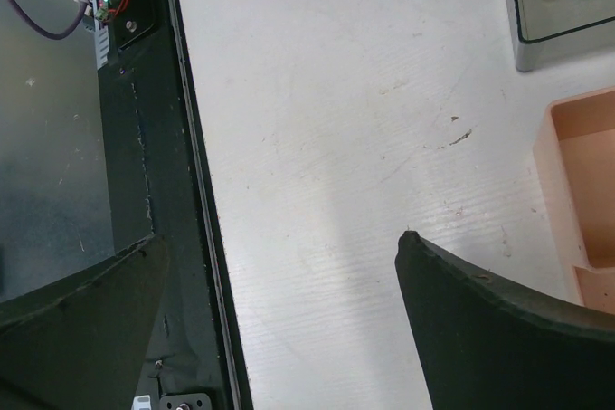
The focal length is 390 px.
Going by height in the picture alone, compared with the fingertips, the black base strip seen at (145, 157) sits higher.
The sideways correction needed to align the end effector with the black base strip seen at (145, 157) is 16cm to the left.
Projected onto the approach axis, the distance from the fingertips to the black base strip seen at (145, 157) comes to 24cm.
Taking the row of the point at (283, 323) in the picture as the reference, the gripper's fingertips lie above it.
